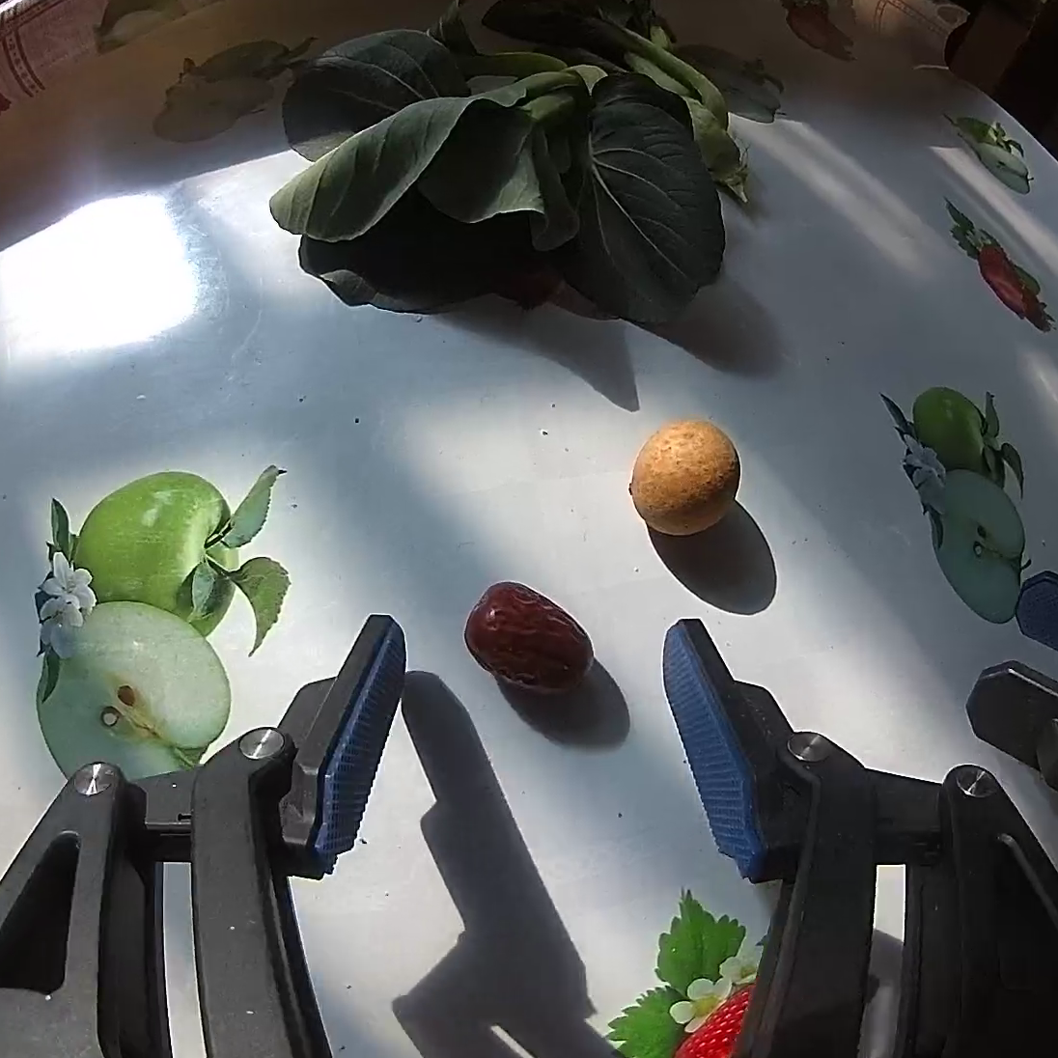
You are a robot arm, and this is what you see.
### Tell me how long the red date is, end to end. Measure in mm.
I'd put the red date at 28 mm.

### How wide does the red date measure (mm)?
About 20 mm across.

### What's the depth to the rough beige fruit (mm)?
That's 131 mm.

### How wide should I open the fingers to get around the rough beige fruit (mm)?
roughly 25 mm

